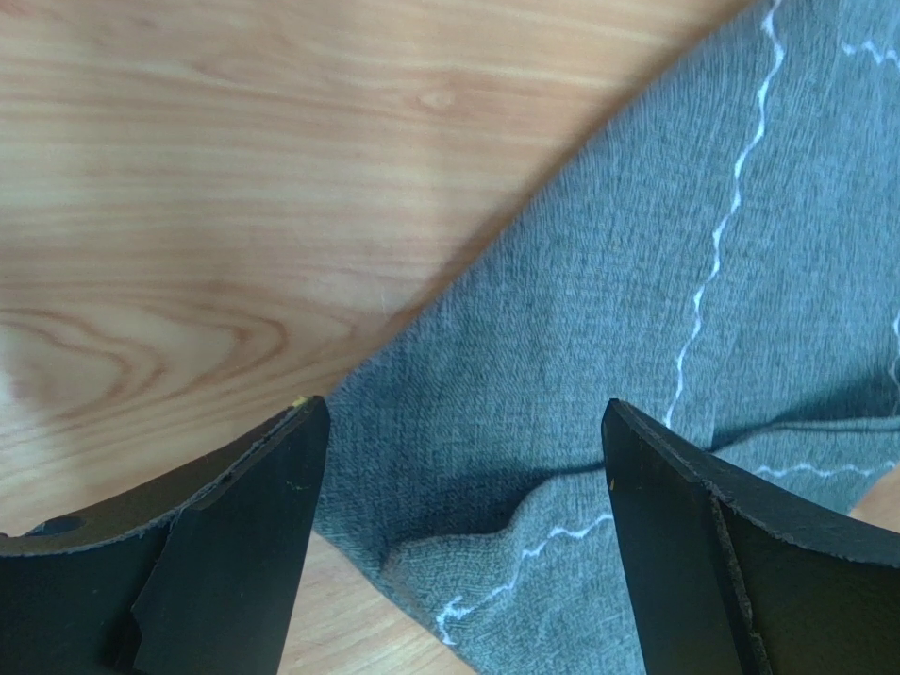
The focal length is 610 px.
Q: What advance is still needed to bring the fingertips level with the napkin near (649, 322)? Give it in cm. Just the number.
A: 5.7
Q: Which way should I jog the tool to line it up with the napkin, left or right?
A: right
